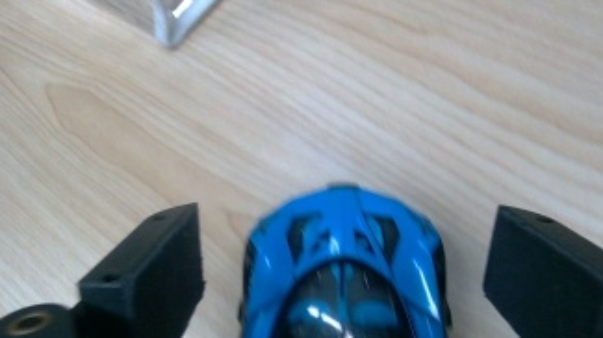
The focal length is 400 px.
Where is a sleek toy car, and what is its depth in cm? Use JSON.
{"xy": [344, 309], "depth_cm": 12.7}
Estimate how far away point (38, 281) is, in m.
0.167
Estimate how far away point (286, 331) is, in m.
0.126
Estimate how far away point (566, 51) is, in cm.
18.6
